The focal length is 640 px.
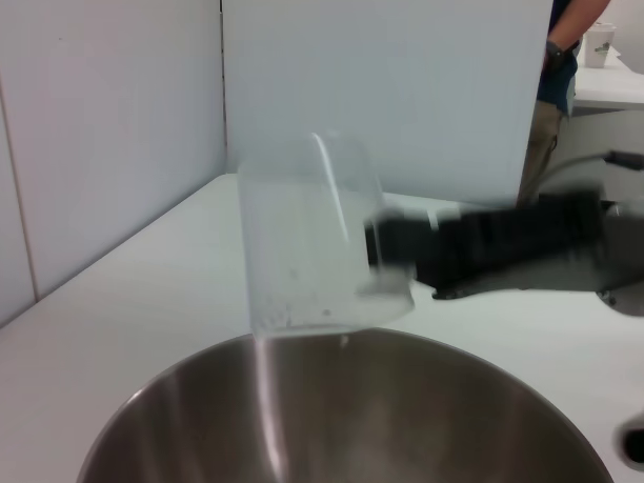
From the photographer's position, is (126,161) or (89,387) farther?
(126,161)

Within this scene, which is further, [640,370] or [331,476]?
[640,370]

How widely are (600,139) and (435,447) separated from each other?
151.3cm

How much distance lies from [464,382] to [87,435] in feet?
0.790

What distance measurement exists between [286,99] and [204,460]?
1.904 feet

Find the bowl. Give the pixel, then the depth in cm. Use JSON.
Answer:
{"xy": [351, 411], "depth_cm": 37.2}

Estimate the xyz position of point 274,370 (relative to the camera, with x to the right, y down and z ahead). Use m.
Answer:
(-0.027, 0.074, 0.366)

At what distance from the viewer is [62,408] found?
434 millimetres

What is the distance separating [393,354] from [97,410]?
0.686ft

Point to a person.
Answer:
[562,75]

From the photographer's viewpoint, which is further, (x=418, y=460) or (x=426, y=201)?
(x=426, y=201)

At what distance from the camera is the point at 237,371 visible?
1.171 feet

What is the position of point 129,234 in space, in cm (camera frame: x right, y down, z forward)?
(-20.5, -0.8, 68.4)

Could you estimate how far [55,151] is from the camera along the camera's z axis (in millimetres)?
549

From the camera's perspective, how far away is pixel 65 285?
58.4 centimetres

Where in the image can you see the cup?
(315, 237)

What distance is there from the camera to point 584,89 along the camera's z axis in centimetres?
169.1

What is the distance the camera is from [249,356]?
36.0 cm

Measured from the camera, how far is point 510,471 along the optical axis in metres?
0.329

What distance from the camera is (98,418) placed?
16.79 inches
